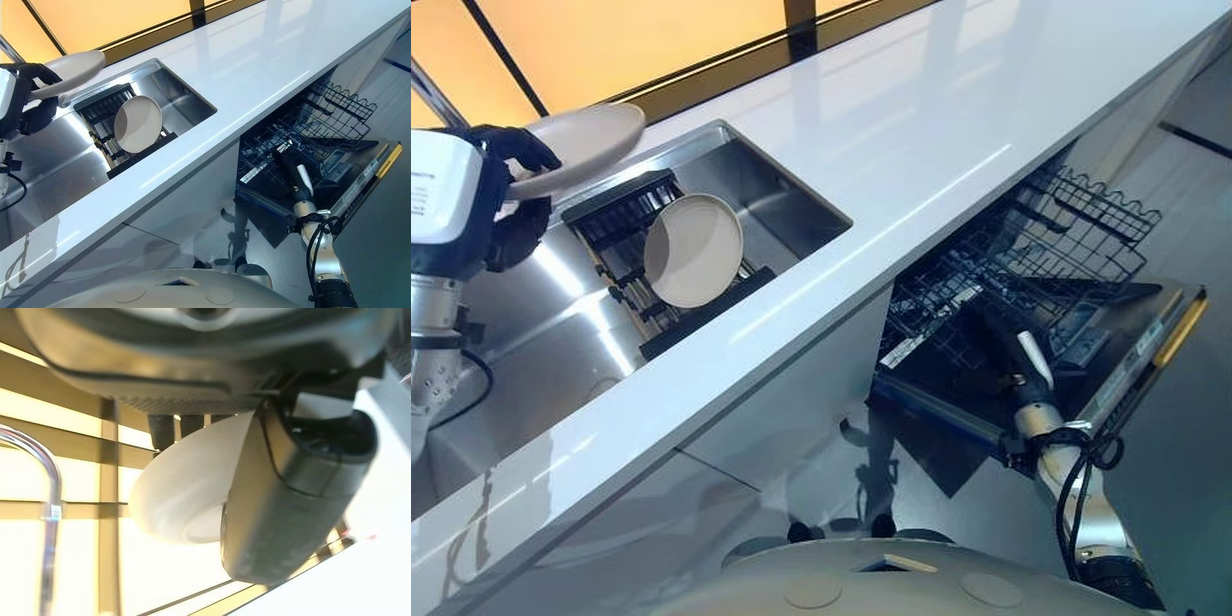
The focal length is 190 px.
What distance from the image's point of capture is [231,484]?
9.5 centimetres

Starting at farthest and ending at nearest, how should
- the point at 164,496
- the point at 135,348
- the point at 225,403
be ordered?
the point at 164,496 > the point at 225,403 > the point at 135,348

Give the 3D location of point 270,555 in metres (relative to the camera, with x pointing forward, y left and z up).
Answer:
(0.085, -0.024, -0.036)

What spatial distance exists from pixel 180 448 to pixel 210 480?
0.075 ft

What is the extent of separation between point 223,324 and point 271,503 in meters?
0.053

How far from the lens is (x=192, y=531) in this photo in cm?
12.5

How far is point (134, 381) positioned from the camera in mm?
61

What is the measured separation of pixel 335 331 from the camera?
0.046 meters

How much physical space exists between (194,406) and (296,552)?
0.072 metres

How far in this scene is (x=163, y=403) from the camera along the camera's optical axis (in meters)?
0.076

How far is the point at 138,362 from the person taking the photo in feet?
0.184

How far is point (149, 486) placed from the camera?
111 millimetres

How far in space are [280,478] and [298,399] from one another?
2.2 cm

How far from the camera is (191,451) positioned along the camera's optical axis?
0.100 metres

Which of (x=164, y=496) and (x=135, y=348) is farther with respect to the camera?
(x=164, y=496)

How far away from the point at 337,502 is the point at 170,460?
7.7 cm

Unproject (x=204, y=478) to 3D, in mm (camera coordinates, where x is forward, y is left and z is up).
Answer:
(99, 5, -4)

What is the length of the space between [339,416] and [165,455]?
0.081 m

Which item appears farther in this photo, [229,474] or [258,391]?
[229,474]

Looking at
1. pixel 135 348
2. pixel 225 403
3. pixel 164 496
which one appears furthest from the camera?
pixel 164 496

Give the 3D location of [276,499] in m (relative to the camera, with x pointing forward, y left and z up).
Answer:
(0.064, -0.020, -0.009)

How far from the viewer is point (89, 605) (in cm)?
35.9

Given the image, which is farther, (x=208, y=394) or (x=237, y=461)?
(x=237, y=461)
